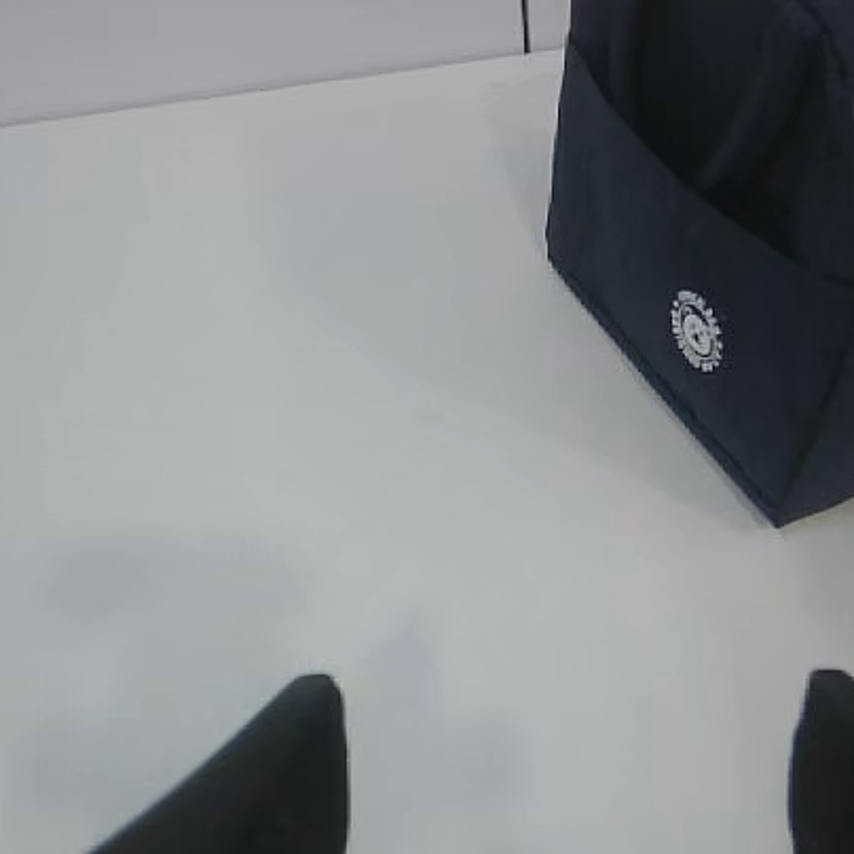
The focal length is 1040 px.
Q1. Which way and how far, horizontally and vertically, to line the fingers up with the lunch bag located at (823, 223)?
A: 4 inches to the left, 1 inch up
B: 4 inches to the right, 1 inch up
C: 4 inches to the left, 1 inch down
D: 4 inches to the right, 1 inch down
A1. B

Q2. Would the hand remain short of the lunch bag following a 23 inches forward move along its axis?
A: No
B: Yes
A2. A

